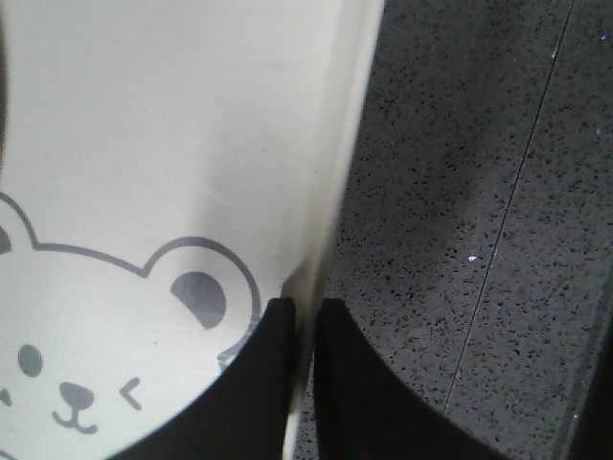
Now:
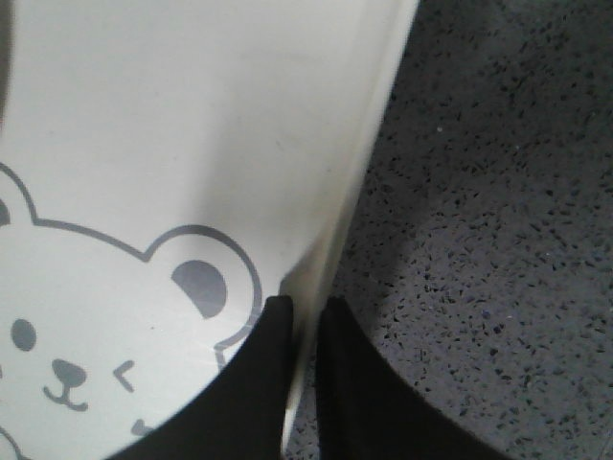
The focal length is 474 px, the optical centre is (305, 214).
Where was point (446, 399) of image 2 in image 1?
[358, 310]
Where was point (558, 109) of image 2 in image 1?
[411, 117]
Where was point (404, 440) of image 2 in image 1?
on the gripper
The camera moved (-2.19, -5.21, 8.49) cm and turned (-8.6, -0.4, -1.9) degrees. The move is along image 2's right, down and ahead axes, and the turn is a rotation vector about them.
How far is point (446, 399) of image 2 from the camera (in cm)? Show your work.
In image 1: (358, 310)
Lens distortion: small
Corrected for the turn = (358, 310) rotated by (8.6, 0.4, 1.9) degrees = (358, 239)
Shift in y = 239 - 399 = -160 px
Pixels from centre = 239 - 214 = 25 px
Depth = (focal length * move down - pixels from centre * move ahead) / shift = (474 * (-5.21) - 25 * 8.49) / (-160) = (-2469.54 - 212.25) / (-160) = -2681.79 / (-160) = 16.8 cm
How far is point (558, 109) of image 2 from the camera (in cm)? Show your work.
In image 1: (411, 117)
Lens distortion: small
Corrected for the turn = (411, 117) rotated by (8.6, 0.4, 1.9) degrees = (424, 44)
Shift in x = 424 - 558 = -134 px
Pixels from centre = 424 - 305 = 119 px
Depth = (focal length * move right - pixels from centre * move ahead) / shift = (474 * (-2.19) - 119 * 8.49) / (-134) = (-1038.06 - 1010.31) / (-134) = -2048.37 / (-134) = 15.3 cm
